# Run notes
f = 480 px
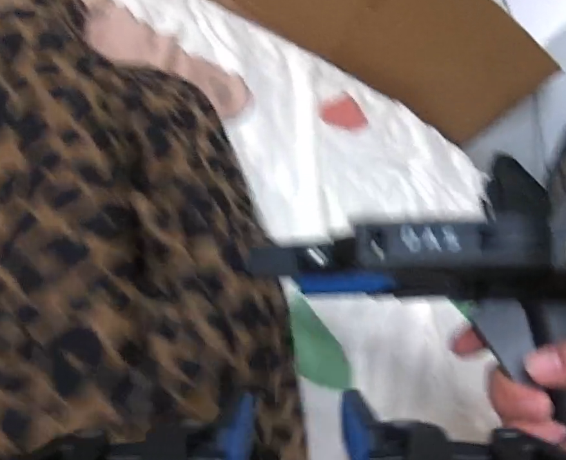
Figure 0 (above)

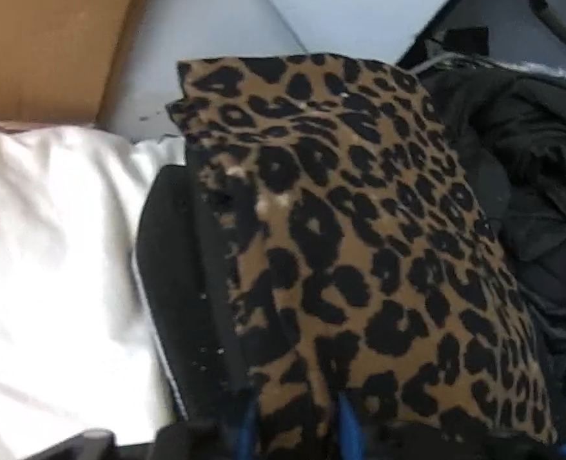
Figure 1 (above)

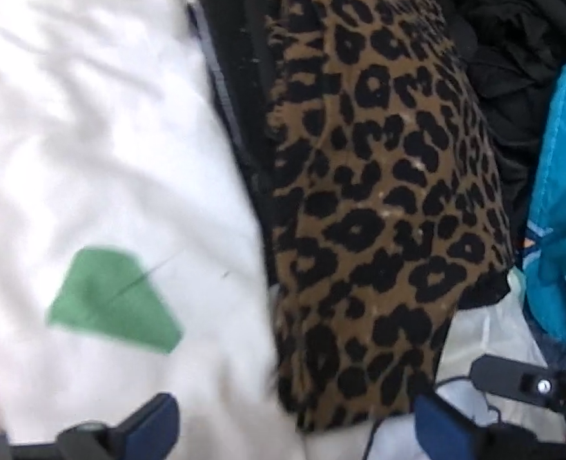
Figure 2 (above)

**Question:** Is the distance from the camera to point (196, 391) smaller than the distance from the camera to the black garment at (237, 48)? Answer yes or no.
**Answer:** Yes.

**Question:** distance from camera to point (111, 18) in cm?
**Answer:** Approximately 23.9 cm.

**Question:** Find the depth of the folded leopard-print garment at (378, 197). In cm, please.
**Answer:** Approximately 24.4 cm.

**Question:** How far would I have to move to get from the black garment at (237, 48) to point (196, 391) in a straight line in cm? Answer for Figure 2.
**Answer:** Approximately 18.3 cm.

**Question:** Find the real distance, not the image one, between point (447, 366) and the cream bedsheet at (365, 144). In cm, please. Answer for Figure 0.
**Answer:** Approximately 24.8 cm.

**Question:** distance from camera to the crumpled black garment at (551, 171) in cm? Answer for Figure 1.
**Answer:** Approximately 32.0 cm.

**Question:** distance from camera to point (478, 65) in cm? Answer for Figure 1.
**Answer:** Approximately 39.0 cm.

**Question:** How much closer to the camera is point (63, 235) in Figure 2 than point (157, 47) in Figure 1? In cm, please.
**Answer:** 8.9 cm.

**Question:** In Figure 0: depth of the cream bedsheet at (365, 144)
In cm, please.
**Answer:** Approximately 50.3 cm.

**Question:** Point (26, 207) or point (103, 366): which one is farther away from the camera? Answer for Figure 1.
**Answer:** Point (26, 207).

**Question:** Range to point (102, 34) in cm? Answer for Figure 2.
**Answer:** Approximately 23.2 cm.

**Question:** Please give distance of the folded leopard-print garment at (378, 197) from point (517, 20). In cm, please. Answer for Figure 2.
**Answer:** Approximately 27.7 cm.

